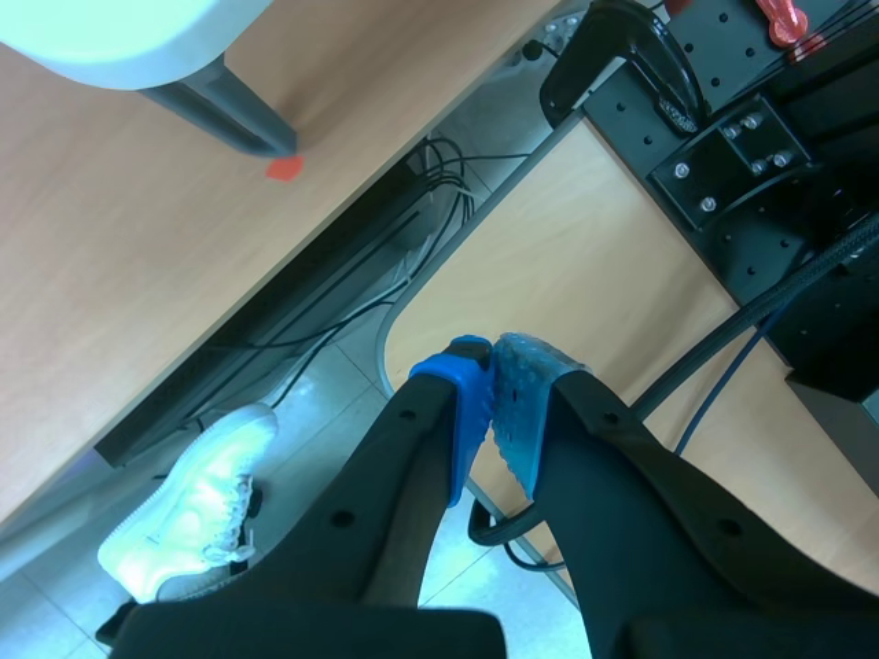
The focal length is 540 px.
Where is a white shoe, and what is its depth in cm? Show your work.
Position in the image: (181, 532)
Opposite edges: (135, 596), (264, 452)
Span in the image = sqrt((264 - 135)**2 + (596 - 452)**2) = 193 px
Physical span ~ 23.7 cm
Depth = focal length * physical span / span in the image = 540 * 23.7 / 193 = 66.3 cm
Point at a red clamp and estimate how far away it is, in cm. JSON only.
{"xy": [789, 21], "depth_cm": 35.7}
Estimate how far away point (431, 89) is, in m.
0.394
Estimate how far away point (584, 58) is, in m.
0.415
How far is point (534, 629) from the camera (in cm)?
123.3
